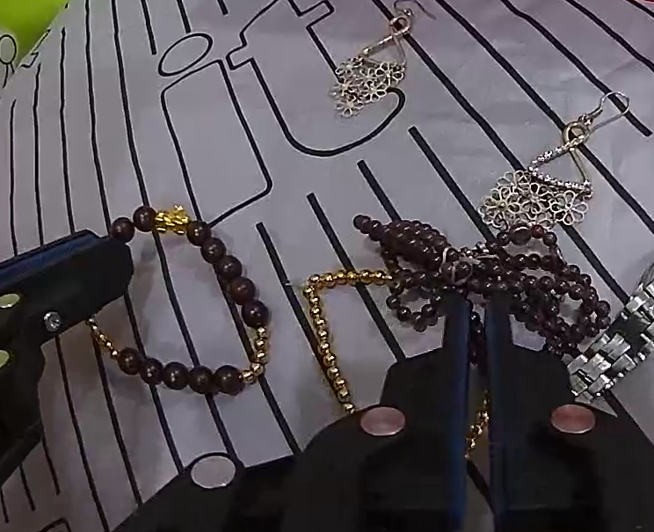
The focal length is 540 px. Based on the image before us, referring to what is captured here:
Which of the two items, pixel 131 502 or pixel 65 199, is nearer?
pixel 131 502

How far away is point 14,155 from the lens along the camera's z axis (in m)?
0.244

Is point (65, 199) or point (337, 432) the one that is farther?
point (65, 199)

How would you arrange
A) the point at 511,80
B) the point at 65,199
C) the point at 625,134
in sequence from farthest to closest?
the point at 65,199, the point at 511,80, the point at 625,134

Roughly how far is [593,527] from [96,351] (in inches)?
6.48

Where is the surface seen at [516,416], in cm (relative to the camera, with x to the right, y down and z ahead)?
(2.9, 2.5, 8.1)

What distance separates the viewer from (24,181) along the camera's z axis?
232 mm

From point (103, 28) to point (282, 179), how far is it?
0.171 meters

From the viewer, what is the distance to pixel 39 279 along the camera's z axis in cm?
13.0

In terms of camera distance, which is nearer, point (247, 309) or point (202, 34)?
point (247, 309)

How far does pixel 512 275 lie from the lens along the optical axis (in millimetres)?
130

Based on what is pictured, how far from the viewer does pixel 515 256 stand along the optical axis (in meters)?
0.133

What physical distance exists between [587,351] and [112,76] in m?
0.229

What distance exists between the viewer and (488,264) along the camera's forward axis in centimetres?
13.4

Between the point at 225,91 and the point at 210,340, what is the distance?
0.316 ft

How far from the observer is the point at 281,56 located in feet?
0.653

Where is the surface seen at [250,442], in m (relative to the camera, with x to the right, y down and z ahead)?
(-0.023, 0.049, 0.145)

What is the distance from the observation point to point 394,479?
75mm

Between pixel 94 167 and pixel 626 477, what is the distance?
0.215 m

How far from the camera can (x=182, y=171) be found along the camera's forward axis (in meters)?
0.193

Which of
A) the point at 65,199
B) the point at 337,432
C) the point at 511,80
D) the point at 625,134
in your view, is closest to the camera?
the point at 337,432

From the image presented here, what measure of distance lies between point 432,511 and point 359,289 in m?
0.086

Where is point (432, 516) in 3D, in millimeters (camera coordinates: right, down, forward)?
(12, 35, 69)
